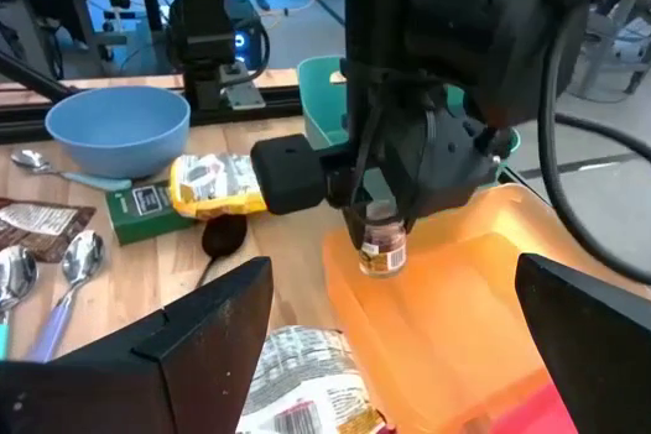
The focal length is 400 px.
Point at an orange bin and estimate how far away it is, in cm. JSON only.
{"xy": [433, 323], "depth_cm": 38.7}
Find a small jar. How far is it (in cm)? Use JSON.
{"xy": [384, 249], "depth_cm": 33.0}
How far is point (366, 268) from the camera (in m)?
0.350
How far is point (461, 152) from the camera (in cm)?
22.8
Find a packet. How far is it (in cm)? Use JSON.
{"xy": [40, 225], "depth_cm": 41.1}
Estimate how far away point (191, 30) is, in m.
0.510
